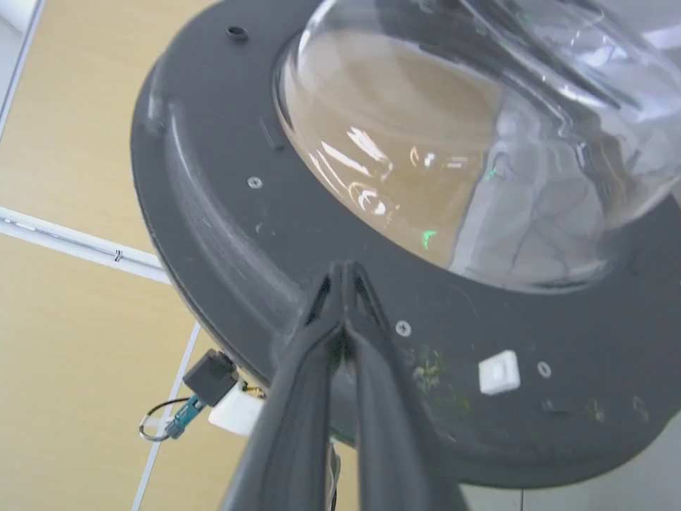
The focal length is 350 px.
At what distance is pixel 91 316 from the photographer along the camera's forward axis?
1088 millimetres

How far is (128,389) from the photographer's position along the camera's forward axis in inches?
43.68

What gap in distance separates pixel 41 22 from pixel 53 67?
14.0 cm

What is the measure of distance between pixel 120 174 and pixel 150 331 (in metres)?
0.508

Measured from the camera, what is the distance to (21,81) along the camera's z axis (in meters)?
1.013

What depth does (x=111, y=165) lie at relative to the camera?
3.558ft

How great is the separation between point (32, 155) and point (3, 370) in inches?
26.91

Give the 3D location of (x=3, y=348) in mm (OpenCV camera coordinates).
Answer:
(-1061, 292, 1046)

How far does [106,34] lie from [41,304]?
0.877 m

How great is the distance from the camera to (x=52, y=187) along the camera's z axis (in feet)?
3.466

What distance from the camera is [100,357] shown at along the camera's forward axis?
3.592ft

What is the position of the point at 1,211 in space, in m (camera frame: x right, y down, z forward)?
(-1.049, -0.135, 1.027)

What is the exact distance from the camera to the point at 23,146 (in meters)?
1.030

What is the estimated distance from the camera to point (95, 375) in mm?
1094

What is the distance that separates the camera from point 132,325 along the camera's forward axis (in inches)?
43.59

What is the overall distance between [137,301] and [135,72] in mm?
729

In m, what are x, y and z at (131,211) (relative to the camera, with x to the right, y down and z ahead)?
(-0.658, -0.138, 1.081)
